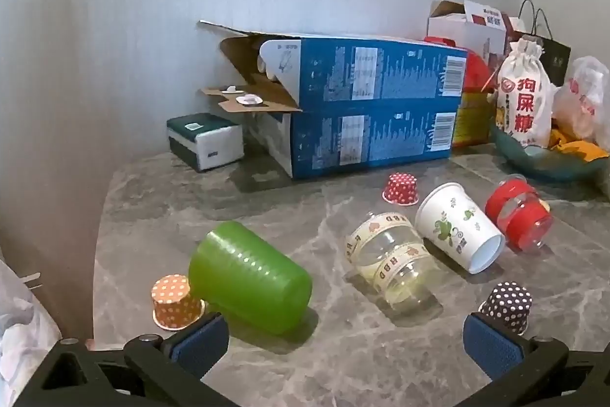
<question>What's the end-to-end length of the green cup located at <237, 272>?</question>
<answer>3.8 inches</answer>
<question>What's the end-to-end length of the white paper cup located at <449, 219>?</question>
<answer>3.8 inches</answer>
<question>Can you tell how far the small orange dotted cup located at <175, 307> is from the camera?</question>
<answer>10.6 inches</answer>
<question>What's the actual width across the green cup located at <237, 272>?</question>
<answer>2.4 inches</answer>
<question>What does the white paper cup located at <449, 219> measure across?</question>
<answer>2.3 inches</answer>
